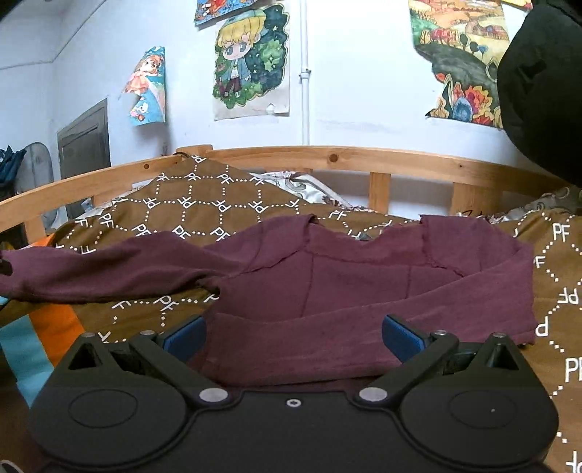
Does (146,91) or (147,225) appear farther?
(146,91)

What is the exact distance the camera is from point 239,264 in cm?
39.8

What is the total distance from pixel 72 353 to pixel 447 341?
125 mm

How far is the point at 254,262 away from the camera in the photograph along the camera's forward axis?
41.0 centimetres

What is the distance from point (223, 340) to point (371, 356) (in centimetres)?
14.9

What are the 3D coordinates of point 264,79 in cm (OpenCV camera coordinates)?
(-8.1, -46.7, 63.0)

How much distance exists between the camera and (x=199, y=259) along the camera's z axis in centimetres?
39.5

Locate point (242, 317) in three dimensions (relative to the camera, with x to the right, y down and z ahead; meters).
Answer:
(-0.059, 0.074, 0.300)

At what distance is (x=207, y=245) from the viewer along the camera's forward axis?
1.439 ft

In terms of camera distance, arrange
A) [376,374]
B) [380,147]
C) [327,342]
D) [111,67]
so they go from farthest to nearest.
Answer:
1. [111,67]
2. [380,147]
3. [327,342]
4. [376,374]

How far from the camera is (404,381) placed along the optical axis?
0.060 metres

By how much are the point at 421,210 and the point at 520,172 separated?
0.258m

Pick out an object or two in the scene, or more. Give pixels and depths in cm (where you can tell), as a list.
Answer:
- dark bag (538,91)
- maroon long-sleeved shirt (364,291): 31.8 cm
- brown quilt (204,207): 48.8 cm

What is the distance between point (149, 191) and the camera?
475 millimetres

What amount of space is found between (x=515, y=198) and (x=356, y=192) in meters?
0.374

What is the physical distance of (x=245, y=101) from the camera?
67.6cm

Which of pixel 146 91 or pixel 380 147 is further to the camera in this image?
pixel 146 91

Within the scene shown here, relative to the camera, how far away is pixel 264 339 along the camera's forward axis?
271 mm
